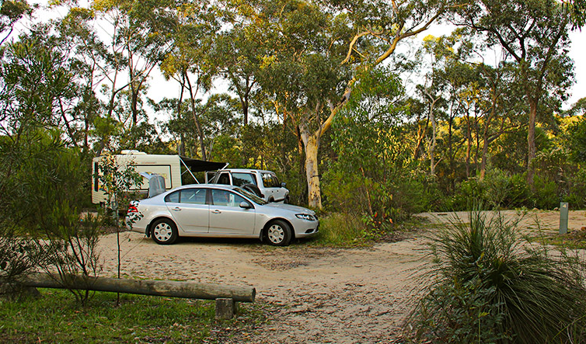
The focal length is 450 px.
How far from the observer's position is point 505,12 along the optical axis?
988 inches

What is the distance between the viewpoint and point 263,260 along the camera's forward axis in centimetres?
883

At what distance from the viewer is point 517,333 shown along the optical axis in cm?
345

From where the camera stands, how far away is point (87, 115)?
1033 inches

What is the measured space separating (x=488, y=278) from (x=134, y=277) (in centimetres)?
534

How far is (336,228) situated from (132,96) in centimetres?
2695

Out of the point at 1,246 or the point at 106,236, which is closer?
the point at 1,246

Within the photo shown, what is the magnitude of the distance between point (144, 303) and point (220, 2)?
20.4 m

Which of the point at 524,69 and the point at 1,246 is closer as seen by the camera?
the point at 1,246

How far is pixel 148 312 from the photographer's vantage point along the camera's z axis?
208 inches

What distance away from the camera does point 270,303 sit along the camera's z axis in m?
5.80

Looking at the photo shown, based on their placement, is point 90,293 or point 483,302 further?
point 90,293

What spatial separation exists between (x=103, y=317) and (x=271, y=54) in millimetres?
16786

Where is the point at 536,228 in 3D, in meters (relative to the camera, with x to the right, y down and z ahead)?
(2.64, 0.61, 4.87)

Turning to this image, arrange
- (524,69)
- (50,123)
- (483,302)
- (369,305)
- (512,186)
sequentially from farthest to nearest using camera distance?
(524,69) → (512,186) → (369,305) → (50,123) → (483,302)

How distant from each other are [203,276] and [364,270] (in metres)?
2.70

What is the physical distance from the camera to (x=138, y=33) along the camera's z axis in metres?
30.0

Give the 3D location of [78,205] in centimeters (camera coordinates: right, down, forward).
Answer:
(-238, 37, 501)

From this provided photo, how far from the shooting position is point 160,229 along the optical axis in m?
10.5

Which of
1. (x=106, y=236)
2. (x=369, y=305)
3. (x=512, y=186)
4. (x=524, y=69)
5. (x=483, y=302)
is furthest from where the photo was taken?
(x=524, y=69)

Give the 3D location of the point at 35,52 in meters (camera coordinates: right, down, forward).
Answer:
(-2.56, -1.19, 4.48)

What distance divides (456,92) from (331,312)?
113 feet

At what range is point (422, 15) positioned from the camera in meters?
20.2
